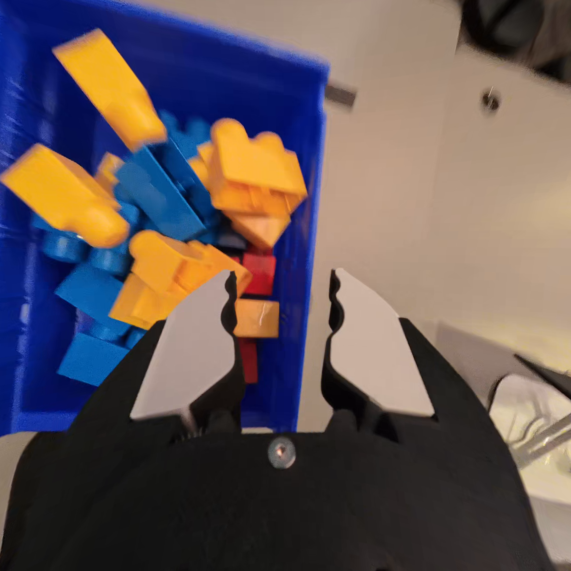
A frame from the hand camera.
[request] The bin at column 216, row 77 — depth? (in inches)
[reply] 7.3 inches
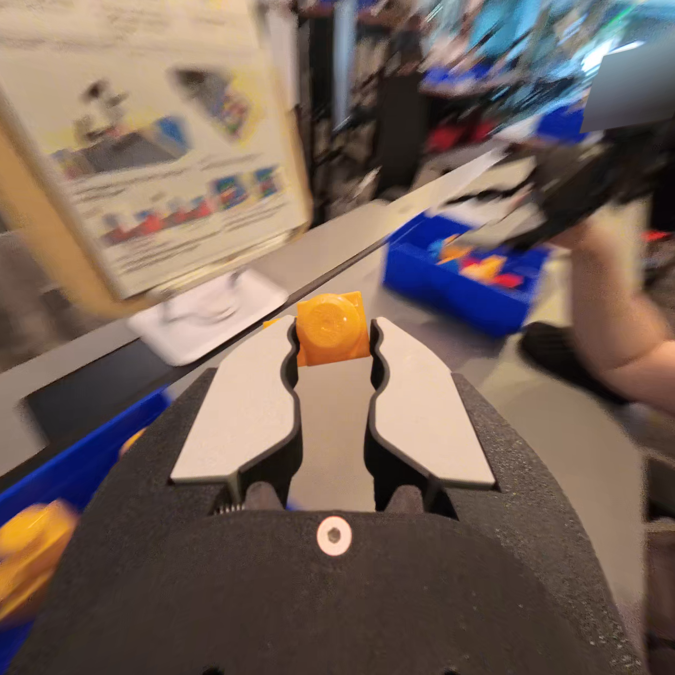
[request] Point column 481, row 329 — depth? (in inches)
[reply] 21.5 inches
